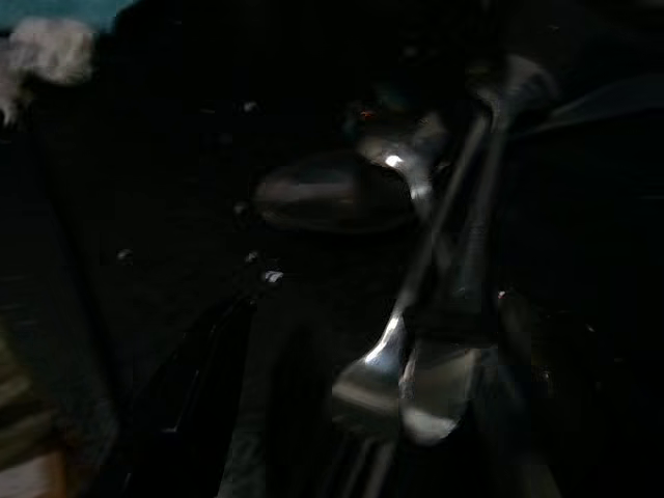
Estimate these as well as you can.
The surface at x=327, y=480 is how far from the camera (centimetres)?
10.7
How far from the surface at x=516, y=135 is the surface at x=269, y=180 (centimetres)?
9.3
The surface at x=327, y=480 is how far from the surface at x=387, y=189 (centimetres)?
8.8
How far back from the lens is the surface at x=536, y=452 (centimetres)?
9.8
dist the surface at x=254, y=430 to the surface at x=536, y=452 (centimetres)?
7.0
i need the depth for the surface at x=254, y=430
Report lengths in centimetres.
11.3
